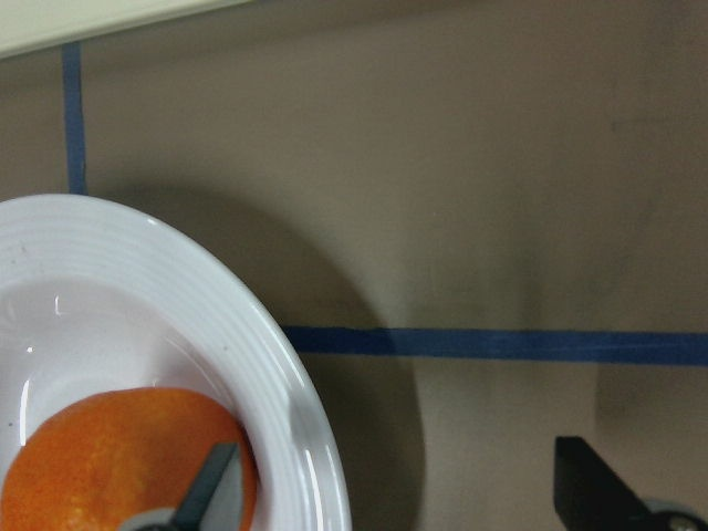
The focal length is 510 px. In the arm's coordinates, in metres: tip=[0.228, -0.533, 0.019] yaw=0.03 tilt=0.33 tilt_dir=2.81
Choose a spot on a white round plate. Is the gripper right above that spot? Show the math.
White round plate: pixel (114, 303)
Spot straight below the gripper: (409, 429)
Offset right in the picture ≈ -0.105 m
Offset up in the picture ≈ 0.046 m
Picture right, in the arm's axes = (cos(yaw), sin(yaw)) = (cos(0.03), sin(0.03)) = (1.000, 0.030)
Picture up, in the arm's axes = (-sin(yaw), cos(yaw)) = (-0.030, 1.000)
Move = offset right * picture right + offset up * picture up = -0.105 * (1.000, 0.030) + 0.046 * (-0.030, 1.000) = (-0.106, 0.043) m
New position = tip + move = (0.228, -0.533) + (-0.106, 0.043) = (0.122, -0.490) m
Length of the move = sqrt((-0.106)^2 + 0.043^2) = 0.114 m
Lined up (within 0.02 m)? 0.114 >= 0.02, so no
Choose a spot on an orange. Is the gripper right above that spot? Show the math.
Orange: pixel (122, 454)
Spot straight below the gripper: (409, 429)
Offset right in the picture ≈ -0.077 m
Offset up in the picture ≈ 0.002 m
Picture right, in the arm's axes = (cos(yaw), sin(yaw)) = (cos(0.03), sin(0.03)) = (1.000, 0.030)
Picture up, in the arm's axes = (-sin(yaw), cos(yaw)) = (-0.030, 1.000)
Move = offset right * picture right + offset up * picture up = -0.077 * (1.000, 0.030) + 0.002 * (-0.030, 1.000) = (-0.077, 0.000) m
New position = tip + move = (0.228, -0.533) + (-0.077, 0.000) = (0.151, -0.533) m
Length of the move = sqrt((-0.077)^2 + 0.000^2) = 0.077 m
Lined up (within 0.02 m)? 0.077 >= 0.02, so no
